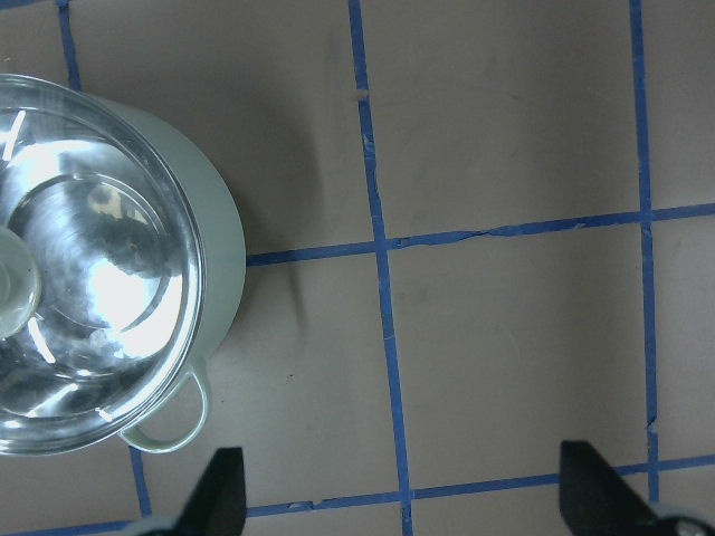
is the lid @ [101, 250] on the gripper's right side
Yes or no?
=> No.
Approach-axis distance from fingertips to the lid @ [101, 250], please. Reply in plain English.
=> The approach-axis offset between the TCP and the lid @ [101, 250] is 0.257 m.
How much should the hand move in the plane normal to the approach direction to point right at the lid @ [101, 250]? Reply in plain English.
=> The in-plane displacement from the gripper axis to the lid @ [101, 250] amounts to 0.219 m left and 0.049 m up.
